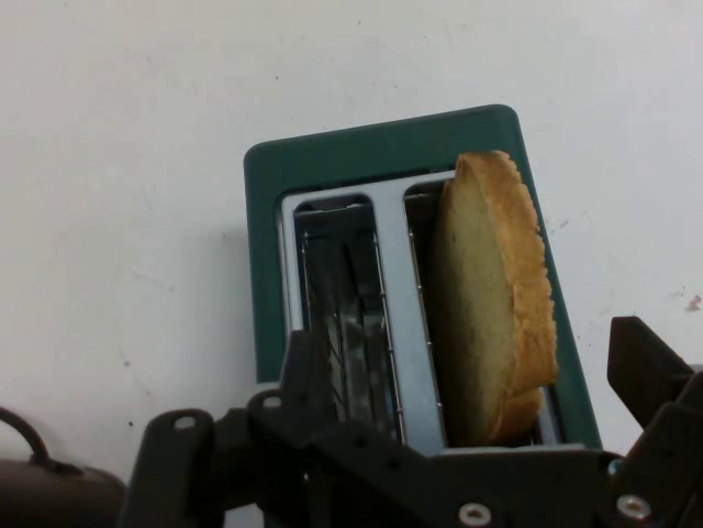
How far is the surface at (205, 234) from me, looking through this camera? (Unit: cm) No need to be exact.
approximately 47 centimeters
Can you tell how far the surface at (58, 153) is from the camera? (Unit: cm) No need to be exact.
approximately 51 centimeters
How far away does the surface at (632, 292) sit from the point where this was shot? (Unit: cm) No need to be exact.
approximately 42 centimeters
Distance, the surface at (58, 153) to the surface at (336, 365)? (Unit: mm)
approximately 305 millimeters
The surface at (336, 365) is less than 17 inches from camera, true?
yes
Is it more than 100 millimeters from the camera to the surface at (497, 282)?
yes
